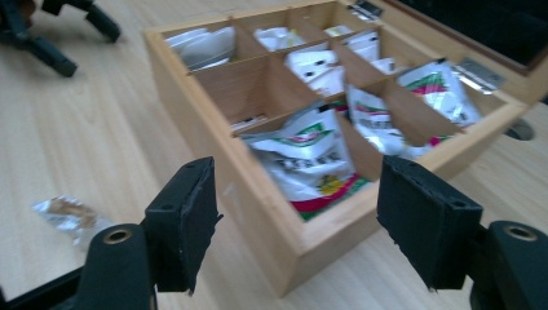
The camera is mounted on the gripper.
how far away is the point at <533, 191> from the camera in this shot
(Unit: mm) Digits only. 262
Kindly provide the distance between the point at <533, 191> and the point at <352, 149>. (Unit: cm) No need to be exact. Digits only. 21
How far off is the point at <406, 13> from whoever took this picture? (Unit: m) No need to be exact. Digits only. 0.28
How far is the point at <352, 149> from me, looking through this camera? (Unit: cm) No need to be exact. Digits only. 19
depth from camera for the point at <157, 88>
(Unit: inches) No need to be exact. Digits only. 11
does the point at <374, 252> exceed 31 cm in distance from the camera no
